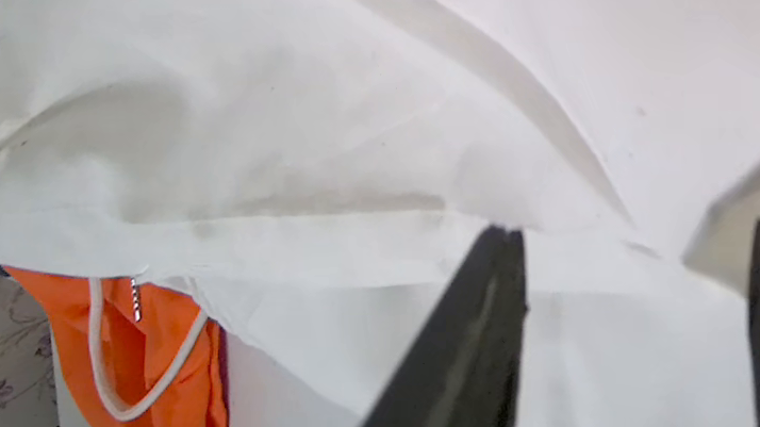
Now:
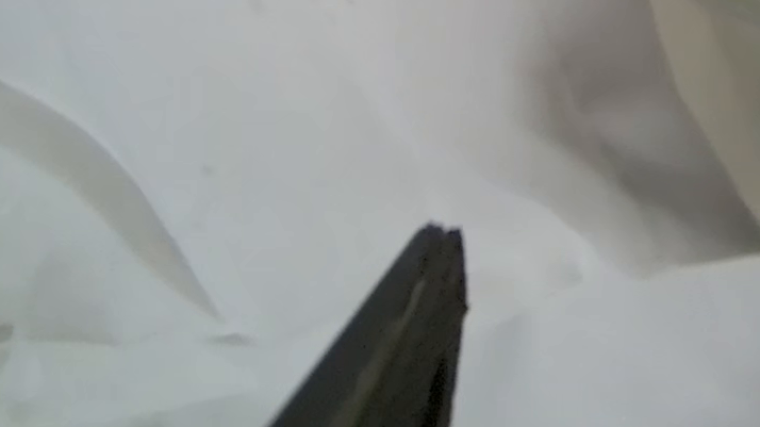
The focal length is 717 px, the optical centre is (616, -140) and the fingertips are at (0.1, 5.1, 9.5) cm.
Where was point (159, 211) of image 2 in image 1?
[582, 131]
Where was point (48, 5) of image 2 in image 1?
out of view
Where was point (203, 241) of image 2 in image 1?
[629, 165]
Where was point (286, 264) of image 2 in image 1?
[687, 202]
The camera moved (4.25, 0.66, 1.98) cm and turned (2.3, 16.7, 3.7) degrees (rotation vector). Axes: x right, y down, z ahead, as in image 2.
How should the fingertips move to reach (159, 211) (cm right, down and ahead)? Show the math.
Match in image 1: (582, 131)
Lens distortion: small
With the camera's turn undone = (582, 131) rotated by (-2.3, -16.7, -3.7) degrees = (381, 190)
Shift in x = 381 - 159 = 222 px
Pixels from centre = 381 - 616 = -235 px
Depth = (focal length * move right - pixels from centre * move ahead) / shift = (717 * 4.25 - (-235) * 1.98) / 222 = (3047.25 - (-465.3)) / 222 = 3512.55 / 222 = 15.8 cm
Right of the camera: about -10.1 cm
Down from the camera: about 7.3 cm
From the fingertips = (right, down, depth) - fingertips = (-10.1, 7.3, 15.8) - (0.1, 5.1, 9.5) = (-10.2, 2.2, 6.3) cm
Between the fingers? no
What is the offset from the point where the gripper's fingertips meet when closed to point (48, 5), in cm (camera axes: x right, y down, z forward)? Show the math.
Match in image 1: out of view, so can't triangulate
Depth: about 16.4 cm
Right of the camera: about -13.1 cm
Down from the camera: about 3.1 cm
From the fingertips = (right, down, depth) - fingertips = (-13.1, 3.1, 16.4) - (0.1, 5.1, 9.5) = (-13.2, -2.0, 6.9) cm
Between the fingers? no
